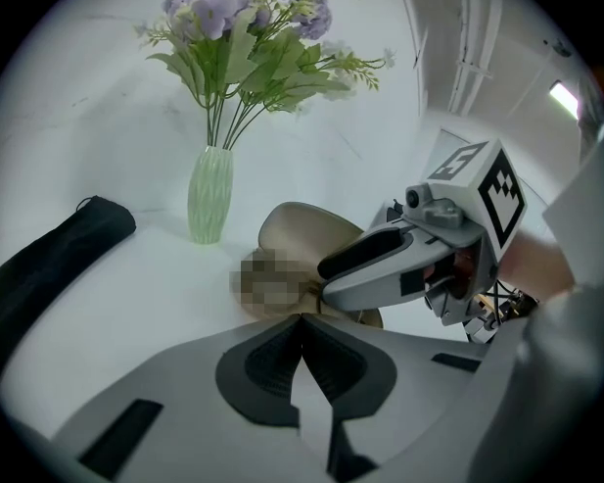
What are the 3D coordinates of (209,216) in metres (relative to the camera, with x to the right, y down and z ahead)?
(-0.112, -0.031, 0.159)

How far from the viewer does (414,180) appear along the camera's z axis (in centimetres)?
161.4

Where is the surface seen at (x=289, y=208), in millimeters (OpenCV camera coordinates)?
(-15, -40, 176)

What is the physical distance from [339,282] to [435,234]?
0.080 m

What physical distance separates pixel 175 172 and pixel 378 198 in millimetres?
1576

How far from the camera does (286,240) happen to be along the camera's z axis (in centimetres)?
17.4

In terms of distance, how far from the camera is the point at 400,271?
8.1 cm

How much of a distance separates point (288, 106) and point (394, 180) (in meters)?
1.861

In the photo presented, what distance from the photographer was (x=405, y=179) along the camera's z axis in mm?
1659

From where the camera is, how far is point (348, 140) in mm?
506

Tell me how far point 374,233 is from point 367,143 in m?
0.736

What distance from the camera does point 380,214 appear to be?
5.769 ft

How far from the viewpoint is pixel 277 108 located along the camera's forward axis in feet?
0.534

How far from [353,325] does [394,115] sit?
1.170m

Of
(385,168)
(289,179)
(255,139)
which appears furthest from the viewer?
(385,168)

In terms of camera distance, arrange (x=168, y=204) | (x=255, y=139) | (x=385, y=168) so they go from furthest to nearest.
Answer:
(x=385, y=168) > (x=255, y=139) > (x=168, y=204)

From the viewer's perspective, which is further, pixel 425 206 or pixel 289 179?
pixel 289 179

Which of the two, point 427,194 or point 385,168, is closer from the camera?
point 427,194

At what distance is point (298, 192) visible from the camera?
0.468 meters

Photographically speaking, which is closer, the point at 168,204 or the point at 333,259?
the point at 333,259

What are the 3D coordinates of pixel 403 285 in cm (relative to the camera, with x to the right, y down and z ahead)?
(6.6, 2.9, 8.3)

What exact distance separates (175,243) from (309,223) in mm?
179

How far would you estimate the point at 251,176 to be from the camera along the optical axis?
31.4 centimetres
